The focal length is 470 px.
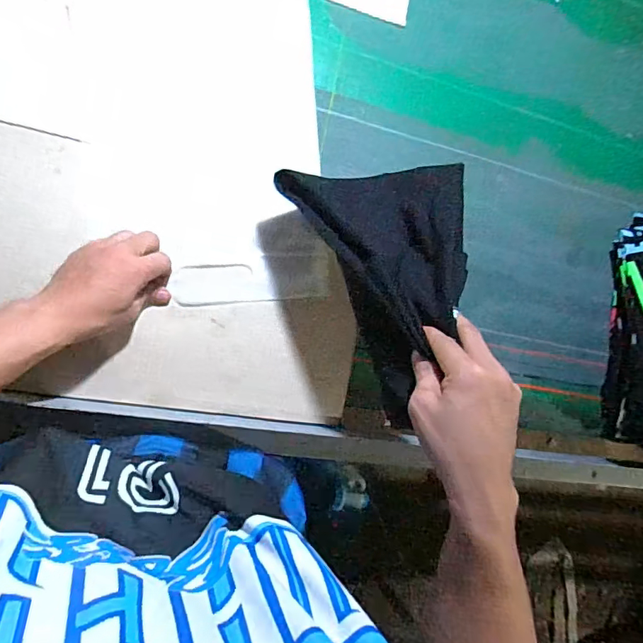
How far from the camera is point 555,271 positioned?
640 mm

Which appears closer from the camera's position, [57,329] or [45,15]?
[57,329]

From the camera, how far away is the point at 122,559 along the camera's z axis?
0.31 meters

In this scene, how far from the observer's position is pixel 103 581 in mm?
277

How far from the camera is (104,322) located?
1.404ft

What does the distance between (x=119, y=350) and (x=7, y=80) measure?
28.6 cm

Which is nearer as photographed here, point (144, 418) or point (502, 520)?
point (502, 520)

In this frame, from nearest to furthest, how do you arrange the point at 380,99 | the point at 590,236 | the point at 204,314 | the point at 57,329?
the point at 57,329, the point at 204,314, the point at 380,99, the point at 590,236

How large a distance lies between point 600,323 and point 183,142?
0.60m

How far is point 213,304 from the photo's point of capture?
0.52 metres

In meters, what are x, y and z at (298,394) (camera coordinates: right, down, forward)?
(-0.025, 0.079, 0.518)

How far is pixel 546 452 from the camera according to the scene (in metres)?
0.75

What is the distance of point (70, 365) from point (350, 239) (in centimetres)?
30.6

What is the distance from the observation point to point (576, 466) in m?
0.71

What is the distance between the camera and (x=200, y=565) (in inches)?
13.13

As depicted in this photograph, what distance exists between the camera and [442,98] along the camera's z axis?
2.011 feet

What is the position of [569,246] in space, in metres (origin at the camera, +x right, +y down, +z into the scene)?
(0.332, -0.100, 0.635)

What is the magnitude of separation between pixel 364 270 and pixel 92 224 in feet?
0.95

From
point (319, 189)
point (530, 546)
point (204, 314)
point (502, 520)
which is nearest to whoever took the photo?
point (502, 520)

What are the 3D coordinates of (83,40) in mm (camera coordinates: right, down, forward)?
(-241, -286, 482)

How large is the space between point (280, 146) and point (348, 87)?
0.371 feet

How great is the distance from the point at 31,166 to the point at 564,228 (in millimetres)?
630

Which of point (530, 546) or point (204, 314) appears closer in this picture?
point (204, 314)
